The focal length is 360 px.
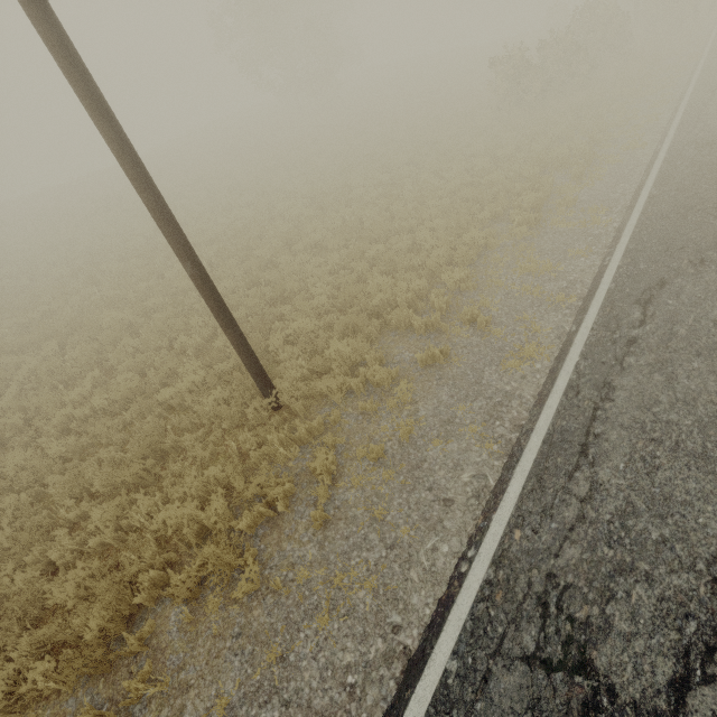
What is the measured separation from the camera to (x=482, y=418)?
6.07 m

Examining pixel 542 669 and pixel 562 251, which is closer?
pixel 542 669

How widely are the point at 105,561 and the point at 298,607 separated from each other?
3.64 metres

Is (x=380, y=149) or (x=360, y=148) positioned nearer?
(x=380, y=149)

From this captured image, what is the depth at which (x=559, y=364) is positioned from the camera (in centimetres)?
637

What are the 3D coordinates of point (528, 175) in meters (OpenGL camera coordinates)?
(5.68, 6.14, -12.01)

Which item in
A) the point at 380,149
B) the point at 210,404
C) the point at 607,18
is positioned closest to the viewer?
the point at 210,404

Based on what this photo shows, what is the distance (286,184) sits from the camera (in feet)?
58.1

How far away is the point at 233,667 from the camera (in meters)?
4.35

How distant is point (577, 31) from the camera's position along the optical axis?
2009cm

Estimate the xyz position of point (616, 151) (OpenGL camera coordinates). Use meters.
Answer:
(9.09, 7.27, -12.62)

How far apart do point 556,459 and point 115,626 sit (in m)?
6.52

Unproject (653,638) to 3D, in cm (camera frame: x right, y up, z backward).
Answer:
(292, -277, -355)

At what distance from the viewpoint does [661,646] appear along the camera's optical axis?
349 cm

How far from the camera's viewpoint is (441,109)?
2194cm

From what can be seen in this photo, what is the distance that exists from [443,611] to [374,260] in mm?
9177

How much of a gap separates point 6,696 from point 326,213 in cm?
1430

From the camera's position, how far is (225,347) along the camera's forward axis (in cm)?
866

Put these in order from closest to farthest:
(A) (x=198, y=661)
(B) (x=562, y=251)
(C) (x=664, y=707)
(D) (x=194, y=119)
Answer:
(C) (x=664, y=707), (A) (x=198, y=661), (B) (x=562, y=251), (D) (x=194, y=119)

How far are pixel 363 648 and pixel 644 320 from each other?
6.97 m

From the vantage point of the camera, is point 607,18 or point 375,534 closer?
point 375,534

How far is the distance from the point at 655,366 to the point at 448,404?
3.31 metres

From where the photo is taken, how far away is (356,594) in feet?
15.1
